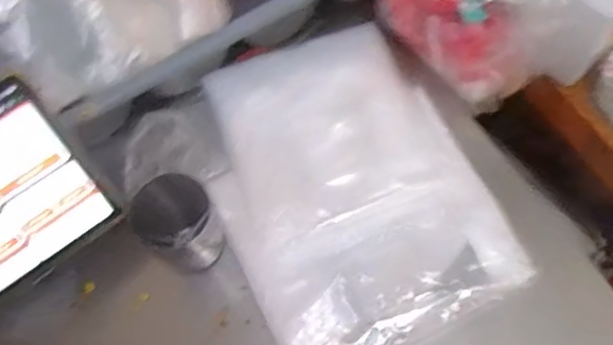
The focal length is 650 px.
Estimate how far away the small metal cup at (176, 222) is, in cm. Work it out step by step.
Opposite edges: (149, 180), (208, 269)
True size ≈ 10.2 cm
Apparent size = √((208 − 149)² + (269 − 180)²) = 107 px
Distance from the camera = focal length × true size / apparent size = 650 × 10.2 / 107 = 62.0 cm
